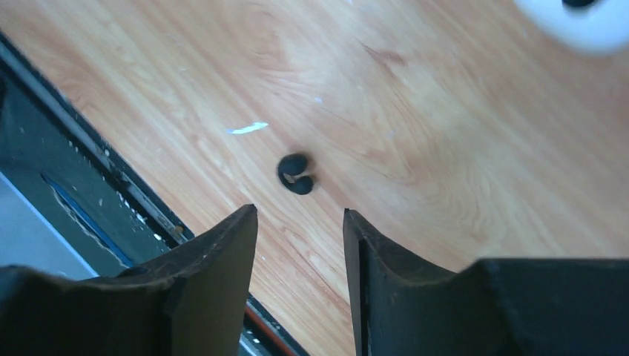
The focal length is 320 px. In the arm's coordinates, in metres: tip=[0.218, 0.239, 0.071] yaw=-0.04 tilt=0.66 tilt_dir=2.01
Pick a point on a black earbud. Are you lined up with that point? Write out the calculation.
Black earbud: pixel (294, 163)
Spot straight below the gripper: (334, 178)
Error right in the image ≈ -0.024 m
Error up in the image ≈ 0.010 m
Image right, in the arm's axes = (cos(yaw), sin(yaw)) = (cos(-0.04), sin(-0.04)) = (0.999, -0.040)
Image up, in the arm's axes = (-sin(yaw), cos(yaw)) = (0.040, 0.999)
Move = error right × image right + error up × image up = -0.024 × (0.999, -0.040) + 0.010 × (0.040, 0.999) = (-0.024, 0.011) m
Target = tip + move = (0.218, 0.239) + (-0.024, 0.011) = (0.194, 0.250) m
Length of the move = √((-0.024)² + 0.011²) = 0.026 m
Lined up (within 0.02 m)? 0.026 ≥ 0.02, so no
